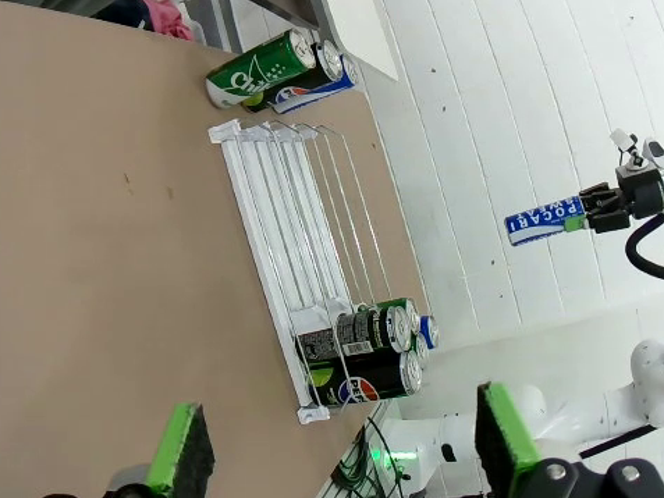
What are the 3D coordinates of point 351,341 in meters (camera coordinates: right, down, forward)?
(0.022, 0.106, 0.573)

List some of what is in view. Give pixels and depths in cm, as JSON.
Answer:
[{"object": "blue can", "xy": [547, 219], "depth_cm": 74.6}]

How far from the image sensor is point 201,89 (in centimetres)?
57.2

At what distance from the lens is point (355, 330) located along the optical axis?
22.55 inches

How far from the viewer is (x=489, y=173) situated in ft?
5.32

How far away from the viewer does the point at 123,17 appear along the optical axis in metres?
1.39

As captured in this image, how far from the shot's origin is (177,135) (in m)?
0.52

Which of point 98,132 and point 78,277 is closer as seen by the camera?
point 78,277

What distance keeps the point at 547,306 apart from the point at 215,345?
1.44m

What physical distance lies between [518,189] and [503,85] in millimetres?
353

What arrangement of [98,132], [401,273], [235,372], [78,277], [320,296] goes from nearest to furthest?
[78,277], [98,132], [235,372], [320,296], [401,273]

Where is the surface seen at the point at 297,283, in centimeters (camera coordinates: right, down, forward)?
(-4.7, 4.5, 67.1)

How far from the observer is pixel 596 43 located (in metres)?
1.38

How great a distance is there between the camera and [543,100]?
1.50 meters

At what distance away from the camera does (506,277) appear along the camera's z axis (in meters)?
1.68

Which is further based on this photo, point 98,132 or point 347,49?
point 347,49

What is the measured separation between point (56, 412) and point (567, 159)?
1.59 m

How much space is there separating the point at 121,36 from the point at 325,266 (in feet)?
1.44
